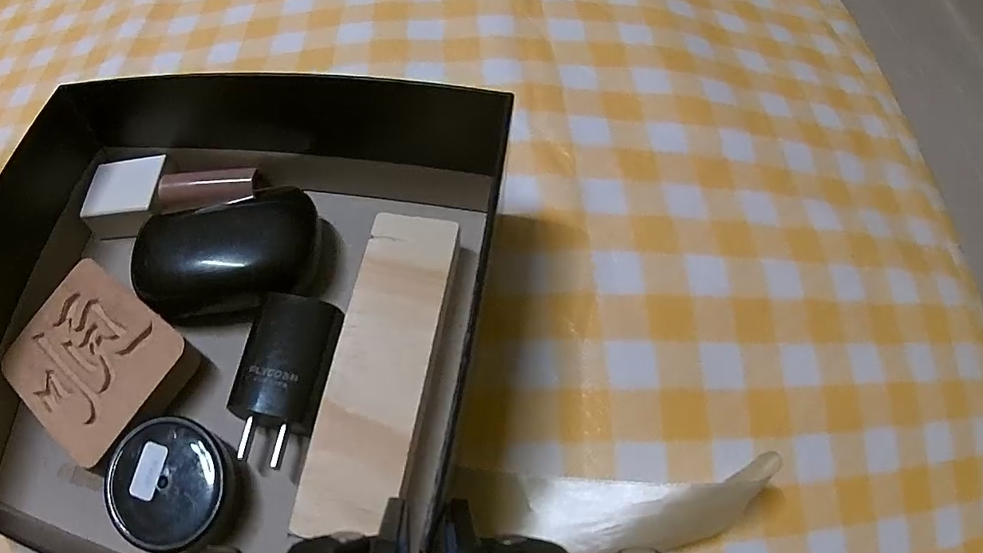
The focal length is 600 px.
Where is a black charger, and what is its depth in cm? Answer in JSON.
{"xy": [283, 369], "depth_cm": 19.3}
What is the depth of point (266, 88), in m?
0.20
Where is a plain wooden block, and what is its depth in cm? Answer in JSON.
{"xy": [377, 384], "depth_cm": 19.3}
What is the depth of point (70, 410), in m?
0.19
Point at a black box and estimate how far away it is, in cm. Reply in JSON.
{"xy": [368, 147], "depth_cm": 21.5}
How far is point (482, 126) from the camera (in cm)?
19.4
